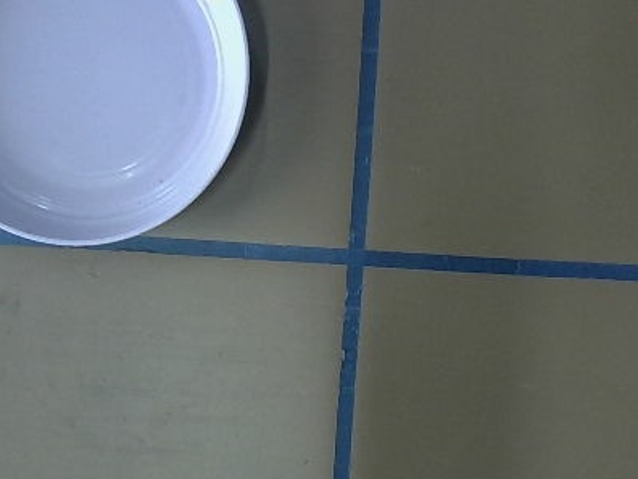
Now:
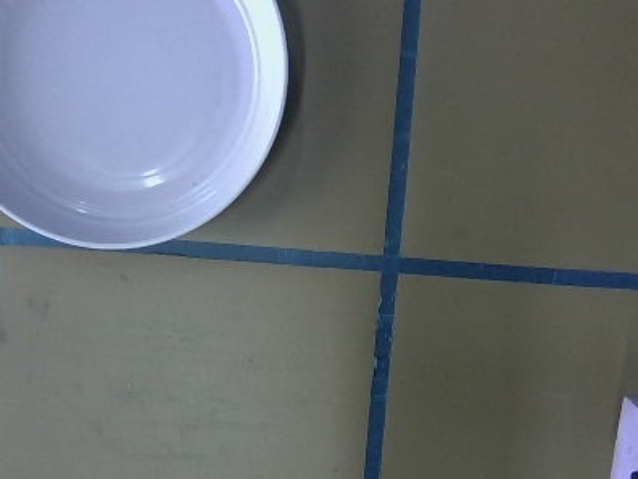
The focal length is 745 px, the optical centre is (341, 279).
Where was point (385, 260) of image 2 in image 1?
[351, 253]
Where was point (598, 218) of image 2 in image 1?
[560, 209]
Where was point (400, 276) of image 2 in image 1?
[366, 269]
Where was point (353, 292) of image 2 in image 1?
[320, 286]
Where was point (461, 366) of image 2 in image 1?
[428, 358]
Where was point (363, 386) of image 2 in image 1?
[331, 378]
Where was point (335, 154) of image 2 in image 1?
[299, 149]
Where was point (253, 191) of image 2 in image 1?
[219, 187]
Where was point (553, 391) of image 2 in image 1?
[519, 380]
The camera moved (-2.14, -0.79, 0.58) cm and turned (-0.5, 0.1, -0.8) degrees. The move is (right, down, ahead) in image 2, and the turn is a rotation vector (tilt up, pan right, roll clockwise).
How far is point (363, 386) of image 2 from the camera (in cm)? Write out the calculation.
Match in image 1: (331, 378)
Lens distortion: small
Without the rotation = (331, 378) rotated by (0.5, -0.1, 0.8) degrees = (328, 371)
Parallax in x = 328 − 363 = -35 px
Pixels from centre = 328 − 341 = -13 px
Depth = (focal length × move right − pixels from centre × move ahead) ÷ parallax = (745 × (-2.14) − (-13) × 0.58) ÷ (-35) = (-1594.3 − (-7.54)) ÷ (-35) = -1586.76 ÷ (-35) = 45.3 cm
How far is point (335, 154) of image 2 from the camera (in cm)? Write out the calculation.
Match in image 1: (299, 149)
Lens distortion: small
Without the rotation = (299, 149) rotated by (0.5, -0.1, 0.8) degrees = (299, 142)
Parallax in x = 299 − 335 = -36 px
Pixels from centre = 299 − 341 = -42 px
Depth = (focal length × move right − pixels from centre × move ahead) ÷ parallax = (745 × (-2.14) − (-42) × 0.58) ÷ (-36) = (-1594.3 − (-24.36)) ÷ (-36) = -1569.94 ÷ (-36) = 43.6 cm
